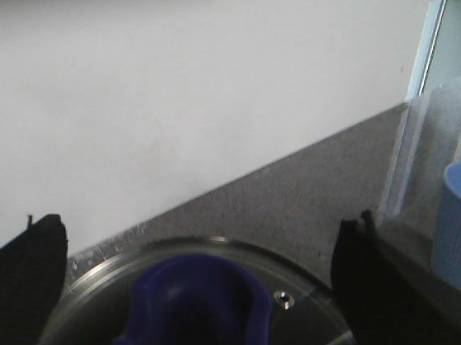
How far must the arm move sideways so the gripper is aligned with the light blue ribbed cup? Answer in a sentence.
The side offset from the fingertips to the light blue ribbed cup works out to 22.3 cm to the right.
